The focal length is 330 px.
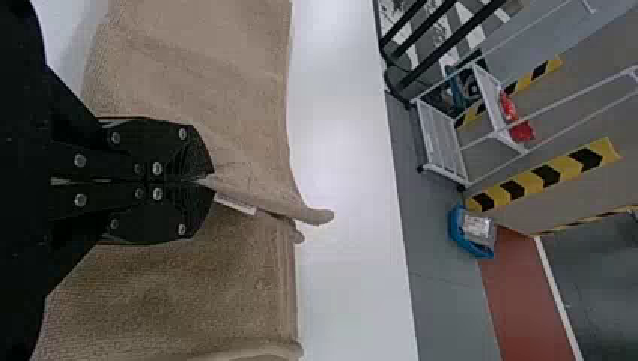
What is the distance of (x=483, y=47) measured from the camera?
94.20 inches

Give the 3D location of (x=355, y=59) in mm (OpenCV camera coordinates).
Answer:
(51, -190, 516)

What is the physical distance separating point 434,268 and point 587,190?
102.9 cm

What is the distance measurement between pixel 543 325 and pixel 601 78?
1.486 metres

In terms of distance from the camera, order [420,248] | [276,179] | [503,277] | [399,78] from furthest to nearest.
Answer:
[399,78], [503,277], [420,248], [276,179]

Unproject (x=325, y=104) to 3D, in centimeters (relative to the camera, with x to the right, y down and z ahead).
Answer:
(0.3, -9.7, 42.3)

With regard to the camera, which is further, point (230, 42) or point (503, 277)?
point (503, 277)

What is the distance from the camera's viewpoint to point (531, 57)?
202.9cm

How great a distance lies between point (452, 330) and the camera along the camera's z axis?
5.063ft

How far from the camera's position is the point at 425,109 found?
218.4 centimetres

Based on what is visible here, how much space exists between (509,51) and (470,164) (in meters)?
0.805

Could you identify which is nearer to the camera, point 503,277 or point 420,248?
point 420,248

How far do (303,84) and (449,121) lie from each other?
2137mm

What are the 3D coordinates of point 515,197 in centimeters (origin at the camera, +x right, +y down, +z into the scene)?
(112.3, 11.0, 190.3)

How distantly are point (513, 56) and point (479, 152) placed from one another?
681 millimetres

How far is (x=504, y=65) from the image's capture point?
2.173 m

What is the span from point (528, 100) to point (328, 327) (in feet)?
7.193

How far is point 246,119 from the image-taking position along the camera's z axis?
31.6 cm

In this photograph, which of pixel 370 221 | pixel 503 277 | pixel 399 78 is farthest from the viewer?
pixel 399 78

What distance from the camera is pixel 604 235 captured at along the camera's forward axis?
138.66 inches

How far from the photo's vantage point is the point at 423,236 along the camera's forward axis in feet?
5.672

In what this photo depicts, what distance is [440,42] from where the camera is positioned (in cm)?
308.9
